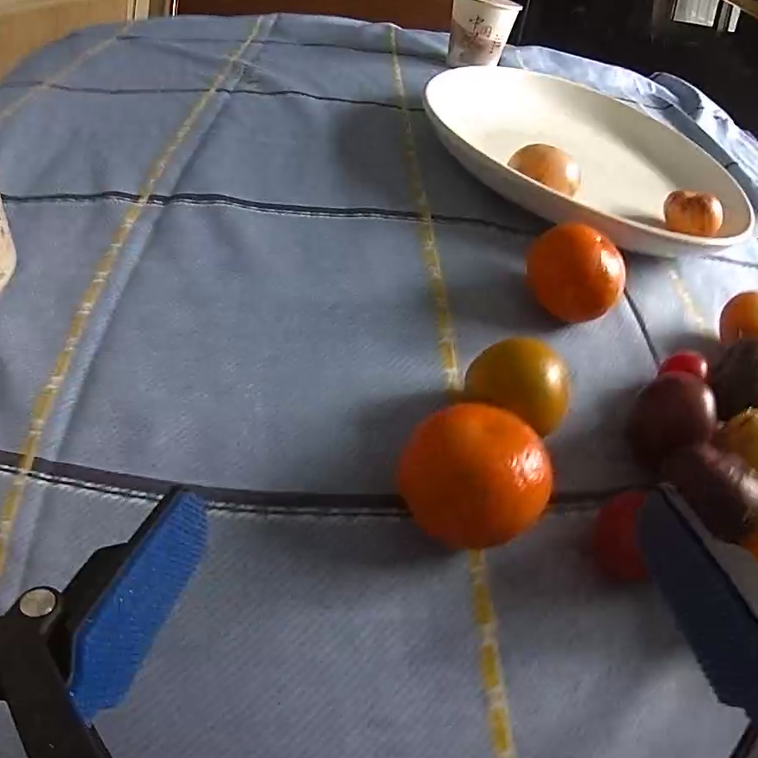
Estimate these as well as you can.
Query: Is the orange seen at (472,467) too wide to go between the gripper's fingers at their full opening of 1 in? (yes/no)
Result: Yes.
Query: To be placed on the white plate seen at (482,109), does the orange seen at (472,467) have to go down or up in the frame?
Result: Up.
